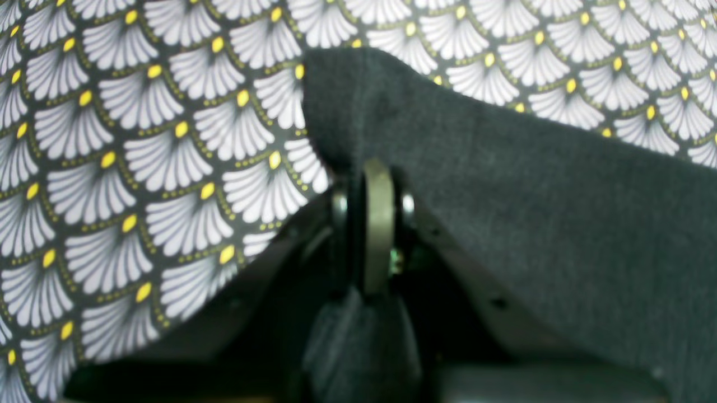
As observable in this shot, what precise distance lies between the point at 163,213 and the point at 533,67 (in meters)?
0.222

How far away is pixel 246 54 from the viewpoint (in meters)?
0.172

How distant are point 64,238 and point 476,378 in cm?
19.1

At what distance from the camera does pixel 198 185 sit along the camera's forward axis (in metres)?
0.153

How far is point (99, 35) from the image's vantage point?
173 millimetres

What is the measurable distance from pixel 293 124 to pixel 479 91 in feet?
0.354

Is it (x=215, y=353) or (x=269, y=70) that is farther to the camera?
(x=269, y=70)

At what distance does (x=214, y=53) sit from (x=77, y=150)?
0.288ft

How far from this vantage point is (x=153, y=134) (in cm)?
15.9

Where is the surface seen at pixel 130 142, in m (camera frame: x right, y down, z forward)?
(-0.122, -0.033, 0.158)

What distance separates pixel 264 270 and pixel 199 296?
0.300 feet

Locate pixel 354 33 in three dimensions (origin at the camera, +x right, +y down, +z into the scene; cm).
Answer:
(-0.5, -9.9, 17.6)

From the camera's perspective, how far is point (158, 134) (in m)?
0.159

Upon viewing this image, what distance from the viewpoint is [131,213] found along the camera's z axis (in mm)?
149

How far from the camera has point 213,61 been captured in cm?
17.1

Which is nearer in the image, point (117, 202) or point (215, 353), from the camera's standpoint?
point (215, 353)

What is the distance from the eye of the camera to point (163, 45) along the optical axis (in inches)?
6.76

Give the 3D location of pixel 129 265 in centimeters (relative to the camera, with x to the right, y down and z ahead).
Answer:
(-11.1, 2.9, 14.3)

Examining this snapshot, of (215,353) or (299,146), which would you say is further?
(299,146)

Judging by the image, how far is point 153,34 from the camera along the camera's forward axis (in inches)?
6.81

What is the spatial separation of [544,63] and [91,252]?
0.874 feet
